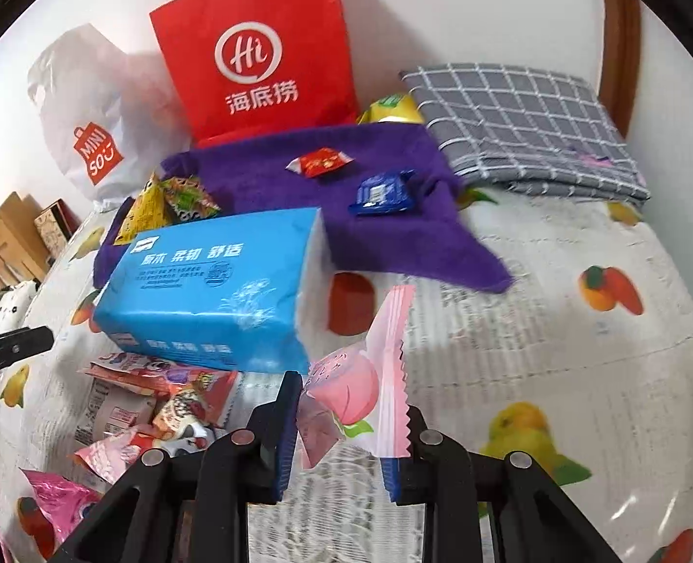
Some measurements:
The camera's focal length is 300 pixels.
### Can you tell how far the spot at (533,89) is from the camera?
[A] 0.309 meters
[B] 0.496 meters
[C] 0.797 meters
[A]

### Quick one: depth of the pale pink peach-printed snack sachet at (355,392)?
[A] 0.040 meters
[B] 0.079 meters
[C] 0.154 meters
[B]

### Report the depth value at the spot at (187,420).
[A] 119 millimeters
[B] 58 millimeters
[A]

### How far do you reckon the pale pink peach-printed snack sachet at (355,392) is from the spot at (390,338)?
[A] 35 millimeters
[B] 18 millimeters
[B]

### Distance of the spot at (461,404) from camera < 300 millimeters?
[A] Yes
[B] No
[A]

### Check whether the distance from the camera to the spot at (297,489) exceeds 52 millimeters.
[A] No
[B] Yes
[B]

